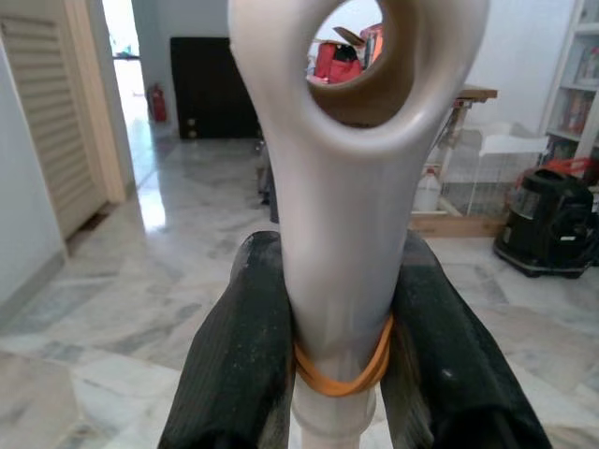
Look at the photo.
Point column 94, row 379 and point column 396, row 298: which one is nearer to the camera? Point column 396, row 298 is closer to the camera.
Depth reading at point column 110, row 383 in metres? I'd estimate 1.065 m.
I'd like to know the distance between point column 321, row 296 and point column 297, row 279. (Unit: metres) roughly 0.005 m
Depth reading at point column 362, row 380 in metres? Estimated at 0.074 m.
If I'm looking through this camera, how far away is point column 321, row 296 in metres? Estimated at 0.064 m.
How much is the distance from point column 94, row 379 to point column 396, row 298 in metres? About 1.254 m apart.
